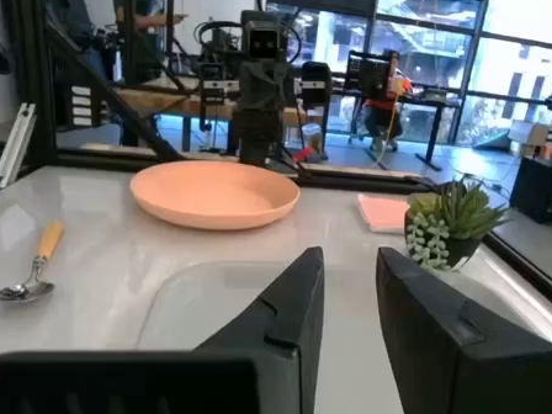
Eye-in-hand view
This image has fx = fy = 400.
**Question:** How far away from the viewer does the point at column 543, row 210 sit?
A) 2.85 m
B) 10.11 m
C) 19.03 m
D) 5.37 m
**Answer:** A) 2.85 m

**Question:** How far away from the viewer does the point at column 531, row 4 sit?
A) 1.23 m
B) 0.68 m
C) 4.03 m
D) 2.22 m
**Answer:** C) 4.03 m

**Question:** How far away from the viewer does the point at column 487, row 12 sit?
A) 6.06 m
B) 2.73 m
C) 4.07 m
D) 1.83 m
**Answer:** C) 4.07 m

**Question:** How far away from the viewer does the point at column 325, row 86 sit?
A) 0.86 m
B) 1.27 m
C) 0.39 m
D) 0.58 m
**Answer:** D) 0.58 m

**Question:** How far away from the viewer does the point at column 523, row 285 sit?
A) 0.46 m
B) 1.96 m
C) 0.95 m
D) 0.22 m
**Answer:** A) 0.46 m

